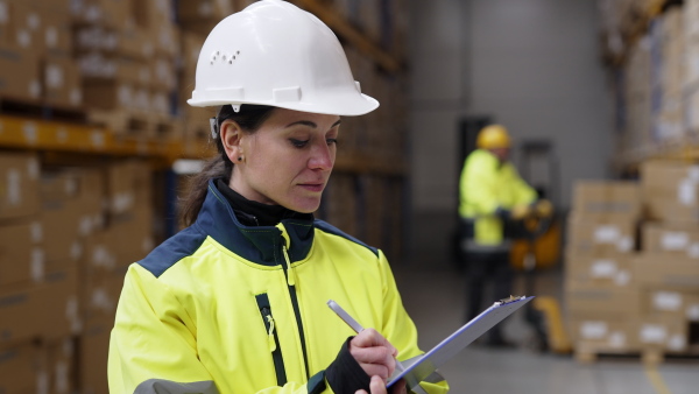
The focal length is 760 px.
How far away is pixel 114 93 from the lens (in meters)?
4.41

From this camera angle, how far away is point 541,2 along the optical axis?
46.7 feet

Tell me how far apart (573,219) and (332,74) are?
5.02m

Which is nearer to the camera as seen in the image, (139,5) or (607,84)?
(139,5)

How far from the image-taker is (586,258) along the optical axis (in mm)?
6145

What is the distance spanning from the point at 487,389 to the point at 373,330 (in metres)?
4.46

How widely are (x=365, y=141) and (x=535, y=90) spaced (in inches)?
193

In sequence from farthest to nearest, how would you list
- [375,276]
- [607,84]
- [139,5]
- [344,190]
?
1. [607,84]
2. [344,190]
3. [139,5]
4. [375,276]

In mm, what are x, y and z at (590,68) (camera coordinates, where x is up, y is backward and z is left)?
(2379, -13992, -4445)

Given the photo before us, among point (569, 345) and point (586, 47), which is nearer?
point (569, 345)

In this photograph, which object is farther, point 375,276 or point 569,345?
point 569,345

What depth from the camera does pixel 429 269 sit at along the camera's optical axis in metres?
12.1

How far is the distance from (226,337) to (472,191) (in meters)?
5.66

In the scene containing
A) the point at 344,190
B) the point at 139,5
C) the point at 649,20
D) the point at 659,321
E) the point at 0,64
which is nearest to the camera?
the point at 0,64

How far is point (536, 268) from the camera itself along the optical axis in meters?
12.0

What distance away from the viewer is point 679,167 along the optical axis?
5.85 metres

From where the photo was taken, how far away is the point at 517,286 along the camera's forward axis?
34.6 feet

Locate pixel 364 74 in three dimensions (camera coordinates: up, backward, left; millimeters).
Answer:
(1652, -10180, -196)

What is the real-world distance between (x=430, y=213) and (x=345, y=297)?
1303 centimetres

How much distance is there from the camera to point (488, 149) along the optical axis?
711 cm

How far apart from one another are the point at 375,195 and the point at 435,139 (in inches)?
119

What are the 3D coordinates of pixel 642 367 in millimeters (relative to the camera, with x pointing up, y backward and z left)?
(-1351, -5992, -2319)

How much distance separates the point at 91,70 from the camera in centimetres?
436
